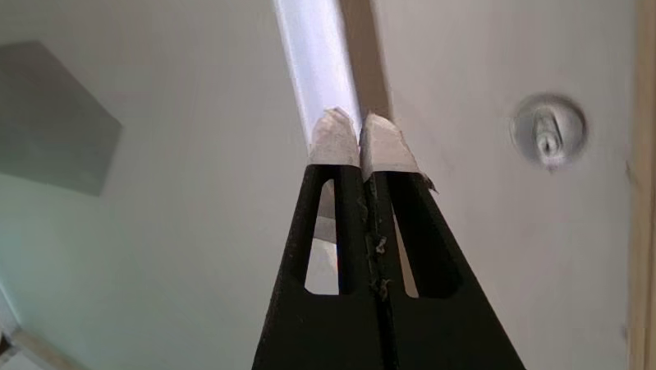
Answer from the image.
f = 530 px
Q: Has the spot at pixel <454, 131> got more than 300 mm of space between it and the camera?
A: Yes
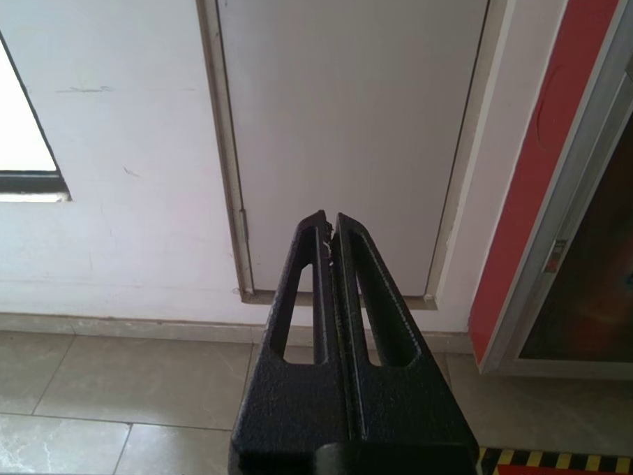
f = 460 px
Q: Has the spot at pixel <467, 383> got more than 1000 mm of space between it and the camera?
A: Yes
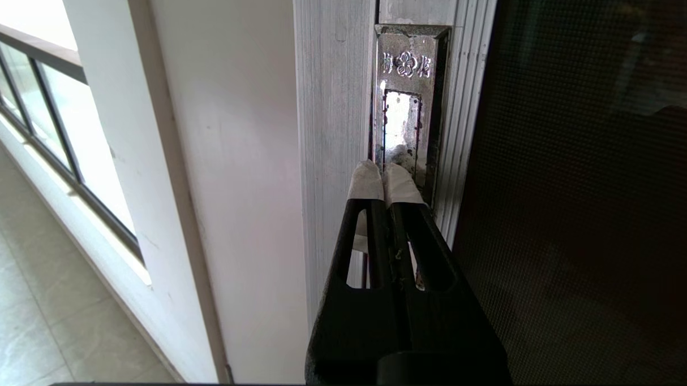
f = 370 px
Q: Has the spot at pixel <50, 337> got more than 3000 mm of space between it and the camera?
A: No
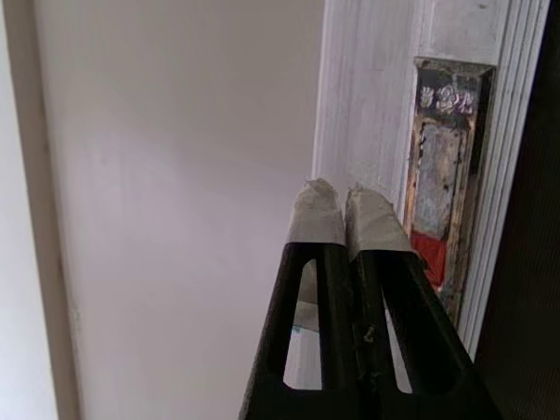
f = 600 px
Q: Has the spot at pixel <103, 113> got more than 460 mm of space between it and the camera?
A: Yes
